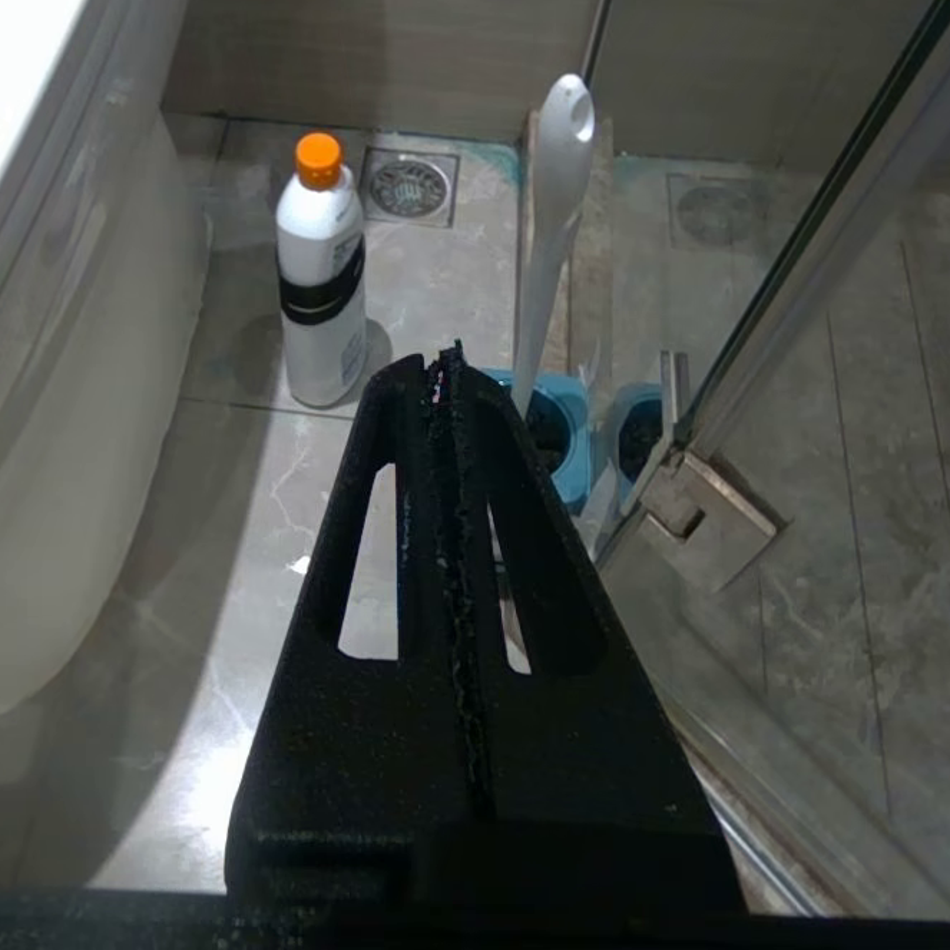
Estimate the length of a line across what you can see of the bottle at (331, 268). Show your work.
True size: about 6.7 cm
Opposite edges: (278, 270), (363, 268)
Size in pixels = sqrt((363 - 278)^2 + (270 - 268)^2) = 85 px
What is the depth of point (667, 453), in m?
0.44
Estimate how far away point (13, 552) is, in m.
0.58
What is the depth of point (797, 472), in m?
0.38
